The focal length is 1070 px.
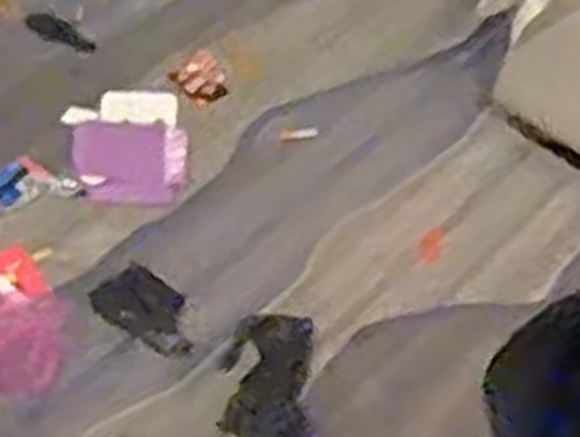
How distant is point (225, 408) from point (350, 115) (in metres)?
0.45

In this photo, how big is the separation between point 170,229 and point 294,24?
1.259ft

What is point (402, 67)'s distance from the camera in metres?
1.50

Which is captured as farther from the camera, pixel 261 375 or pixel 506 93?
pixel 506 93

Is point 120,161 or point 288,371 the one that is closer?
point 288,371

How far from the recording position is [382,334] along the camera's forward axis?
121.8 cm

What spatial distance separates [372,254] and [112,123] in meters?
0.38

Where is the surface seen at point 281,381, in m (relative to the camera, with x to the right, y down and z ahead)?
(-0.011, 0.176, 1.176)

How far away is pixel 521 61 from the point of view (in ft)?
4.33

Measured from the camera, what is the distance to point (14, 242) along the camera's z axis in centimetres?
124.0

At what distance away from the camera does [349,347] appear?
47.39 inches

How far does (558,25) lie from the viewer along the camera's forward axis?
126.0cm

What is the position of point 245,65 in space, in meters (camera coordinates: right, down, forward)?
(-0.060, -0.210, 1.469)

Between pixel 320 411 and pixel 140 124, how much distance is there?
1.475 ft

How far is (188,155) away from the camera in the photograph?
1.37m

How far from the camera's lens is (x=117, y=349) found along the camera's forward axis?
46.56 inches

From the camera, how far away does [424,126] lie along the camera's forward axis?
1.43m

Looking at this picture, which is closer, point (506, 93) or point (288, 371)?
point (288, 371)

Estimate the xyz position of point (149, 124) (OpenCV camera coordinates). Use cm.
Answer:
(-18.2, -12.2, 138.4)

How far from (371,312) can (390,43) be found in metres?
0.46

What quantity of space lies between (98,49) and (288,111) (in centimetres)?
28.3
